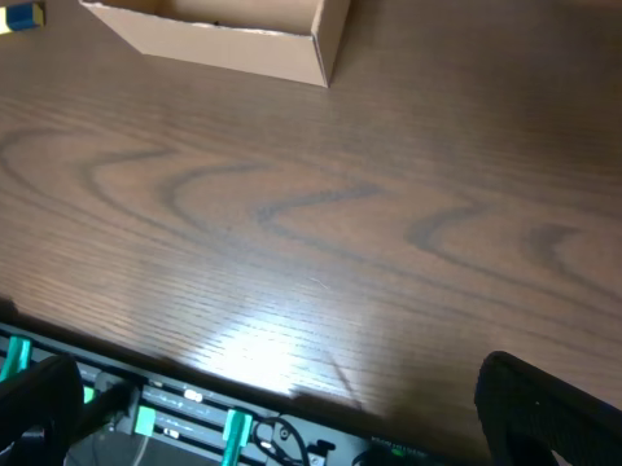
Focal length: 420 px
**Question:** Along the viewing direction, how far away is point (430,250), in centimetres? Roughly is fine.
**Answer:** 37 cm.

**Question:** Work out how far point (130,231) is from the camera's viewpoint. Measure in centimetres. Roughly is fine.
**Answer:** 40 cm.

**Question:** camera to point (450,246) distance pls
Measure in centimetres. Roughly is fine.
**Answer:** 36 cm.

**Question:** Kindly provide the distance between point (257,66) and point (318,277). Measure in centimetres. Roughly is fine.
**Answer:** 19 cm.

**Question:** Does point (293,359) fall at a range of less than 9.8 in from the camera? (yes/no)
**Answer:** No.

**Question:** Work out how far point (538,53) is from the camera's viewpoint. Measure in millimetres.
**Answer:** 359 mm.

